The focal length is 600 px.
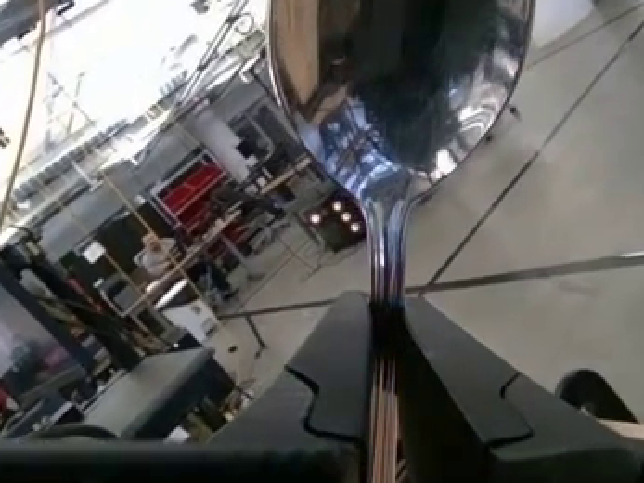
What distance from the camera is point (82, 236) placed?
484.4cm

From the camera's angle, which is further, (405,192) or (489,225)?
(489,225)

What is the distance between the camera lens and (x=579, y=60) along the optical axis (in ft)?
16.265

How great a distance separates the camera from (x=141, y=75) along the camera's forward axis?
15.910 ft

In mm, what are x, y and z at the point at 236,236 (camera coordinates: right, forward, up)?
(-767, 5463, 46)

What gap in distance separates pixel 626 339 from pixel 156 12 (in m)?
4.250

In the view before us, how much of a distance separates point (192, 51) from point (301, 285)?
7.126 ft

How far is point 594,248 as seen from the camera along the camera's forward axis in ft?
8.418

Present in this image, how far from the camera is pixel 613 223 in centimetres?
261.2

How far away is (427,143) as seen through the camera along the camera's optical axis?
0.095 metres

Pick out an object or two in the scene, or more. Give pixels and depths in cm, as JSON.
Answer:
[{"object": "metal spoon", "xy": [398, 39], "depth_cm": 8.9}]

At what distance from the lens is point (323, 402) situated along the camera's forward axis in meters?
0.066

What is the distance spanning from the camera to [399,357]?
90 millimetres

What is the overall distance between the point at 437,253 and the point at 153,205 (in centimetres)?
254.3

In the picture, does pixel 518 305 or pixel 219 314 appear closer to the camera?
pixel 518 305

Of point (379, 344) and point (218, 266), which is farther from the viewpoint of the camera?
point (218, 266)

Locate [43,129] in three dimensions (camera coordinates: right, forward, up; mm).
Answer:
(-2109, 4555, 853)
